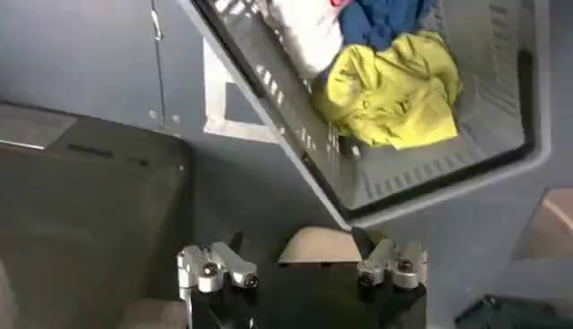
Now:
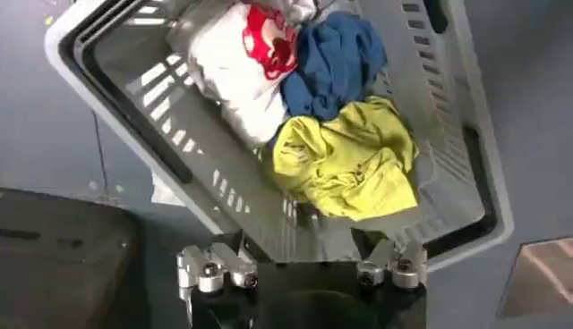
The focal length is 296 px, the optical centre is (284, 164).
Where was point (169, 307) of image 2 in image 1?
[212, 232]
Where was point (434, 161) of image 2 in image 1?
[478, 93]
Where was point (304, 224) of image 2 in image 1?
[346, 155]
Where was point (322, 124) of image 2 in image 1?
[377, 53]
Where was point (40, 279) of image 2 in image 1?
[119, 189]
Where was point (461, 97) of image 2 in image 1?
[523, 20]
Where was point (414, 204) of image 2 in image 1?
[455, 134]
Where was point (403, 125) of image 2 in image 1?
[451, 58]
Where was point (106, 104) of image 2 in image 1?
[203, 18]
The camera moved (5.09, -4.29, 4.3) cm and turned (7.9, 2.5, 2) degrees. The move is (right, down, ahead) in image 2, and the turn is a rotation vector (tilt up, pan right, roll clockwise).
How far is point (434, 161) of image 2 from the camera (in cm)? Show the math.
Same point in image 1: (478, 93)
Lens distortion: small
With the camera's turn undone = (478, 93) rotated by (-7.9, -2.5, -2) degrees = (454, 130)
Shift in y = 130 - 161 = -31 px
Pixels from centre = 130 - 164 = -34 px
Depth = (focal length × move down - pixels from centre × move ahead) / shift = (296 × (-4.29) - (-34) × 4.3) / (-31) = (-1269.84 - (-146.2)) / (-31) = -1123.64 / (-31) = 36.2 cm
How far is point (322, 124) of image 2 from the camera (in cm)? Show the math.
Same point in image 1: (377, 53)
Lens distortion: small
With the camera's turn undone = (377, 53) rotated by (-7.9, -2.5, -2) degrees = (357, 96)
Shift in x = 357 - 322 = 35 px
Pixels from centre = 357 - 284 = 73 px
Depth = (focal length × move right - pixels from centre × move ahead) / shift = (296 × 5.09 - 73 × 4.3) / 35 = (1506.64 - 313.9) / 35 = 1192.74 / 35 = 34.1 cm
